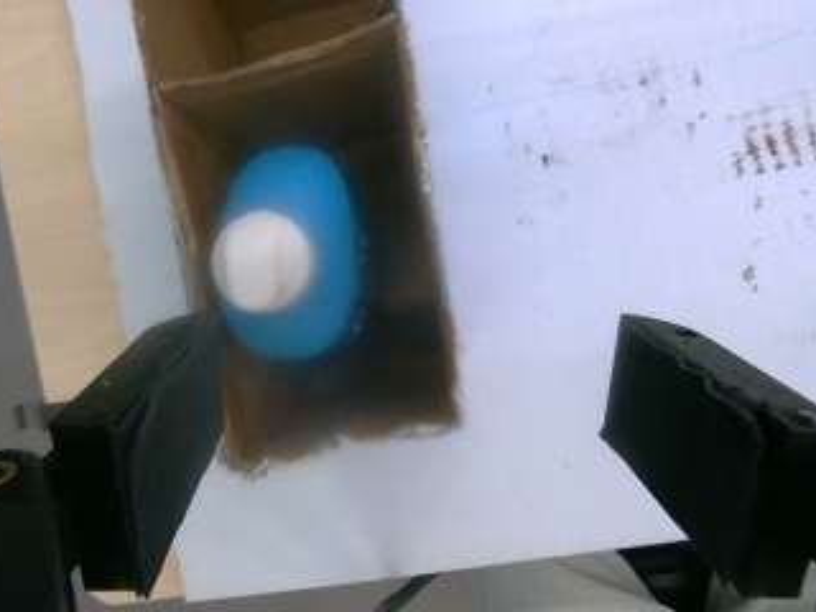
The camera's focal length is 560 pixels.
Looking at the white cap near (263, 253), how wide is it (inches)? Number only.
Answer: 1.2
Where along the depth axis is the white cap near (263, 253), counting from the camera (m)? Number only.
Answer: 0.172
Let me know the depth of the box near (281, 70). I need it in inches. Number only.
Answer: 8.2
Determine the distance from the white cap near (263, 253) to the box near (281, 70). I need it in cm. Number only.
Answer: 8.1
